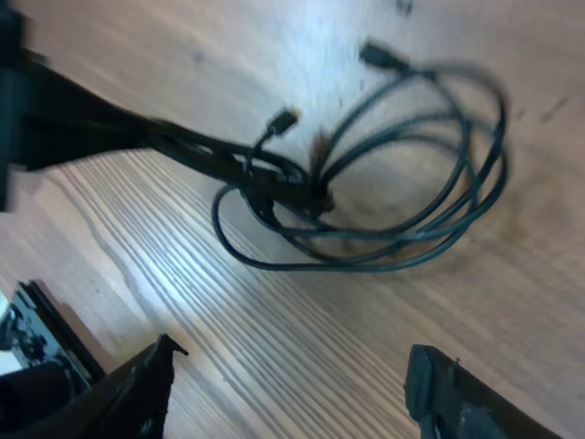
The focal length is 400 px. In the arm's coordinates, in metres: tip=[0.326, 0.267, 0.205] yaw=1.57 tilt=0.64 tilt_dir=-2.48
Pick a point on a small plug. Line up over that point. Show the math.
Small plug: pixel (375, 55)
Where the gripper would land: (417, 282)
Gap right in the image ~ -0.029 m
Gap up in the image ~ 0.176 m
Image right, in the arm's axes = (cos(yaw), sin(yaw)) = (cos(1.57), sin(1.57)) = (0.001, 1.000)
Image up, in the arm's axes = (-sin(yaw), cos(yaw)) = (-1.000, 0.001)
Move = gap right * image right + gap up * image up = -0.029 * (0.001, 1.000) + 0.176 * (-1.000, 0.001) = (-0.176, -0.029) m
New position = tip + move = (0.326, 0.267) + (-0.176, -0.029) = (0.150, 0.238) m
Distance to move = sqrt((-0.176)**2 + (-0.029)**2) = 0.178 m
Lined up before moving (within 0.02 m)? 0.178 >= 0.02, so no
